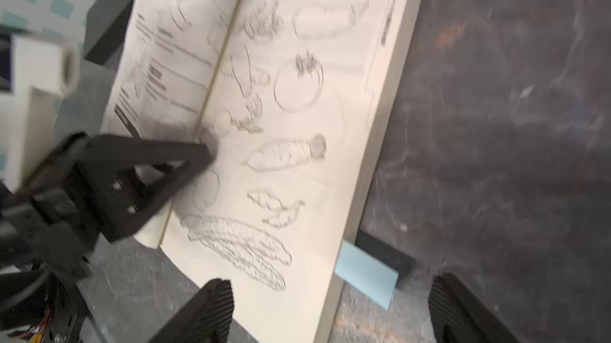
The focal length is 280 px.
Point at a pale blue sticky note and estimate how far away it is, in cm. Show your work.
Pixel: (370, 277)
Endpoints: (338, 257), (393, 292)
Size in the image = sqrt((393 - 338)**2 + (292 - 257)**2) = 65 px
True size ~ 3.6 cm
Depth = focal length * true size / size in the image = 280 * 3.6 / 65 = 15.5 cm
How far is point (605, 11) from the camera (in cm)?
13.4
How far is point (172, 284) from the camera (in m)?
0.26
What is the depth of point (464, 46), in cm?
16.6
